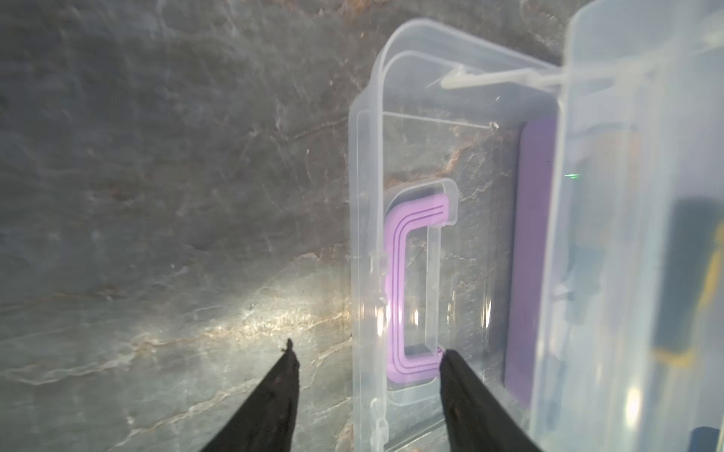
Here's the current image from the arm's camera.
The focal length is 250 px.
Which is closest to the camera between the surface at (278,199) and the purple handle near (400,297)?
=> The surface at (278,199).
